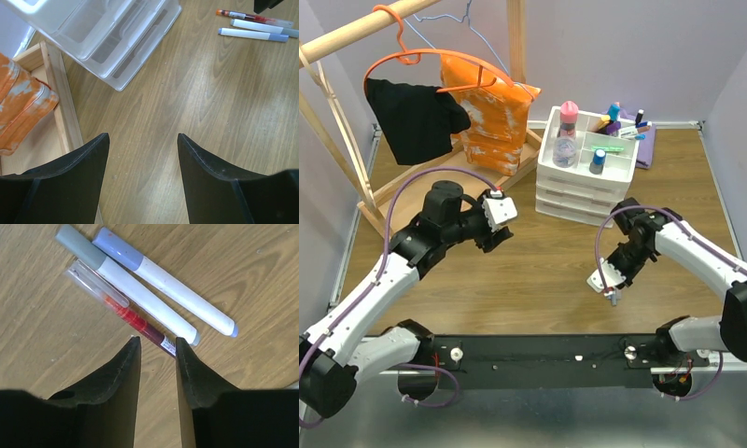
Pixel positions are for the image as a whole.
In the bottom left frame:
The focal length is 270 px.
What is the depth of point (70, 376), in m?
0.219
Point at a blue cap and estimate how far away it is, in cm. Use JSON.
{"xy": [118, 248], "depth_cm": 16.0}
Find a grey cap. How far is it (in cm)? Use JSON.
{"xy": [77, 243], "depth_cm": 15.6}
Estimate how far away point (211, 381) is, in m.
0.085
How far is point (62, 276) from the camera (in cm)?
17.4
